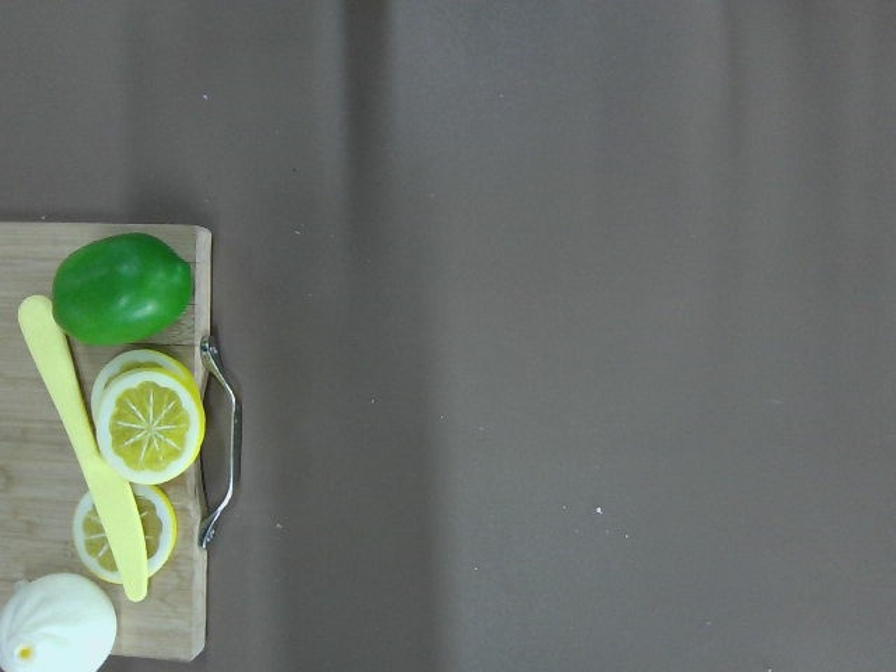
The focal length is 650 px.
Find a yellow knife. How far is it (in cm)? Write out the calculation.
Location: (79, 434)
Edge pixels: (32, 297), (148, 590)
Size in the image = √((148 − 32)² + (590 − 297)²) = 315 px
Physical size ≈ 16.9 cm
Depth = focal length × physical size / size in the image = 650 × 16.9 / 315 = 34.9 cm
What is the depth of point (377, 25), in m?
0.350
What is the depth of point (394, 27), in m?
0.349
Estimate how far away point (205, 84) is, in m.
0.359
